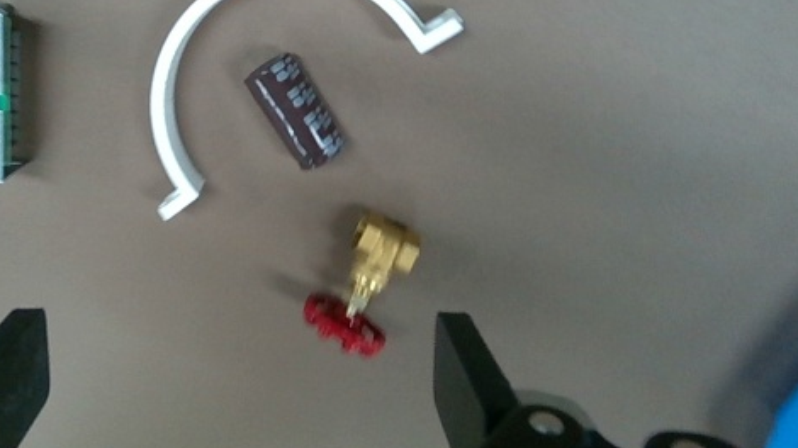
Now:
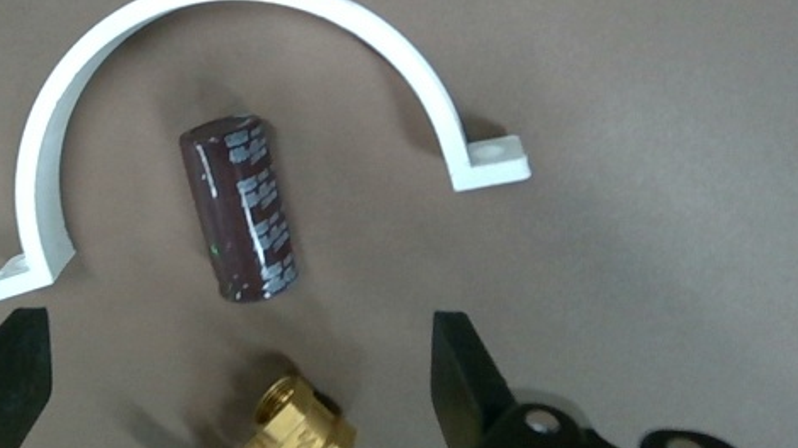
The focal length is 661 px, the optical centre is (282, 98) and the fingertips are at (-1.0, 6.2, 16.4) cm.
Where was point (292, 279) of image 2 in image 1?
[342, 143]
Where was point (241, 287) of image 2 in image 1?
[313, 160]
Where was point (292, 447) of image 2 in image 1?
[380, 252]
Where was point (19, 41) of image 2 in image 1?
[128, 59]
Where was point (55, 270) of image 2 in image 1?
[197, 190]
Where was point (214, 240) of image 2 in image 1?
[285, 135]
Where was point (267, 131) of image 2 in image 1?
[296, 58]
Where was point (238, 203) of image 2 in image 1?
[291, 105]
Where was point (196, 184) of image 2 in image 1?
[263, 105]
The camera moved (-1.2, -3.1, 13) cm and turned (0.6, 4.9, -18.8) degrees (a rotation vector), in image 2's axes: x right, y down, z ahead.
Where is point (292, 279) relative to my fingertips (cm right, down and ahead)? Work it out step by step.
In image 1: (342, 143)
Lens distortion: small
Corrected for the turn = (342, 143) rotated by (-0.6, -4.9, 18.8) degrees = (268, 157)
Disparity in y = 157 - 279 = -122 px
Pixels from centre = 157 - 98 = 59 px
Depth = (focal length * move down - pixels from centre * move ahead) / disparity = (661 * (-3.1) - 59 * 13) / (-122) = (-2049.1 - 767) / (-122) = -2816.1 / (-122) = 23.1 cm
Right of the camera = (x - centre x) * depth / focal length = (292 - 282) * 23.1 / 661 = 0.3 cm
Down from the camera = (y - centre y) * depth / focal length = (279 - 98) * 23.1 / 661 = 6.3 cm
Offset = (right, down, depth) - fingertips = (0.3, 6.3, 23.1) - (-1.0, 6.2, 16.4) = (1.3, 0.1, 6.7) cm
If I closed now, would that point be between the fingertips? no
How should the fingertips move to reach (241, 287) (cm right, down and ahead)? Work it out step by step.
In image 1: (313, 160)
Lens distortion: small
Corrected for the turn = (313, 160) rotated by (-0.6, -4.9, 18.8) degrees = (235, 164)
Disparity in y = 164 - 287 = -123 px
Pixels from centre = 164 - 98 = 66 px
Depth = (focal length * move down - pixels from centre * move ahead) / disparity = (661 * (-3.1) - 66 * 13) / (-123) = (-2049.1 - 858) / (-123) = -2907.1 / (-123) = 23.6 cm
Right of the camera = (x - centre x) * depth / focal length = (241 - 282) * 23.6 / 661 = -1.5 cm
Down from the camera = (y - centre y) * depth / focal length = (287 - 98) * 23.6 / 661 = 6.7 cm
Offset = (right, down, depth) - fingertips = (-1.5, 6.7, 23.6) - (-1.0, 6.2, 16.4) = (-0.5, 0.5, 7.2) cm
If I closed now, would that point be between the fingertips? no
